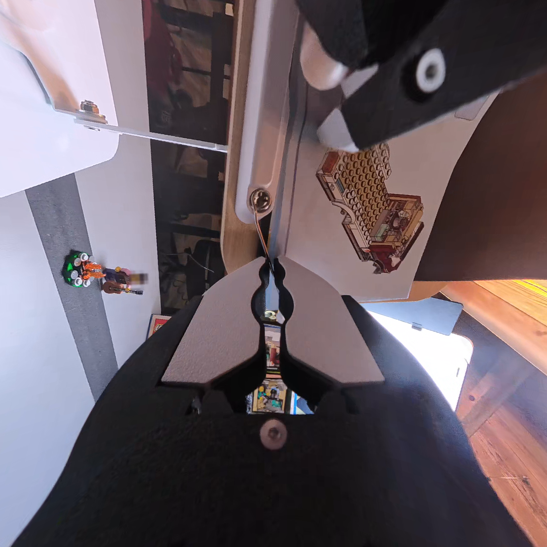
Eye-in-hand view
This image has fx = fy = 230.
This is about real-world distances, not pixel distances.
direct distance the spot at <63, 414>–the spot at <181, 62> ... 2037 millimeters
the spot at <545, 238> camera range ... 184 millimeters
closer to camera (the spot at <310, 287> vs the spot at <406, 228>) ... The spot at <310, 287>
